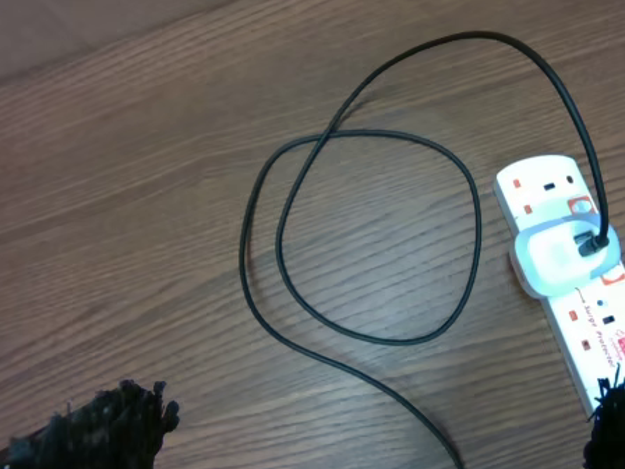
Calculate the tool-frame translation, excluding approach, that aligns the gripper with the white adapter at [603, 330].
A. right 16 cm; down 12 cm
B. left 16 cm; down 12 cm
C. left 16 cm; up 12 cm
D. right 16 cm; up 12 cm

A.

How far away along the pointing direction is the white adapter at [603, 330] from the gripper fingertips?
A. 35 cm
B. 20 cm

B.

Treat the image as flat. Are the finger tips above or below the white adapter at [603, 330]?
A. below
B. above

A.

